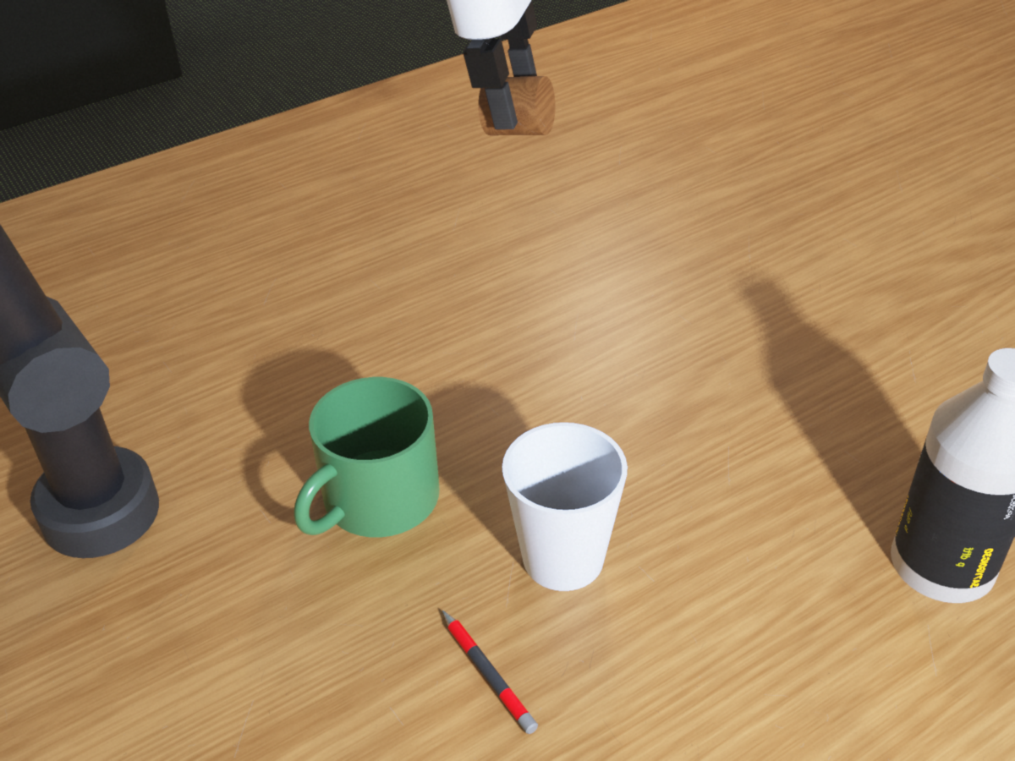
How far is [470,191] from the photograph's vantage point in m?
1.117

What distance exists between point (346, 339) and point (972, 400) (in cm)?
49.8

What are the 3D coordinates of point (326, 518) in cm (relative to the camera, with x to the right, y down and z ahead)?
(-12.4, 9.4, 78.5)

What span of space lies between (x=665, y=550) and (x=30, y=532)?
44.5cm

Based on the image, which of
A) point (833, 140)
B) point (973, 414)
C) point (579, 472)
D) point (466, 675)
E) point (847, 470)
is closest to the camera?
point (973, 414)

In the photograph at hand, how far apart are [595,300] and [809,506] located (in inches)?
10.76

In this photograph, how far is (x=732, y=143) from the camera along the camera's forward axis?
117.1cm

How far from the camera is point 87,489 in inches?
30.30

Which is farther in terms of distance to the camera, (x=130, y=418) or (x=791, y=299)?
(x=791, y=299)

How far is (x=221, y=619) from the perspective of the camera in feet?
2.475

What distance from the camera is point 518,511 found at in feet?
2.357

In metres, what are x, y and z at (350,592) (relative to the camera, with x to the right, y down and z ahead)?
(-0.105, 0.141, 0.768)

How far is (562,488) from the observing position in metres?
0.780

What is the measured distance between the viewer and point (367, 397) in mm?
821

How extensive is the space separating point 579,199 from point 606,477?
423 millimetres

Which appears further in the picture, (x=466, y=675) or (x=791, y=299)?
(x=791, y=299)

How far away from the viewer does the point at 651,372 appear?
3.021 ft
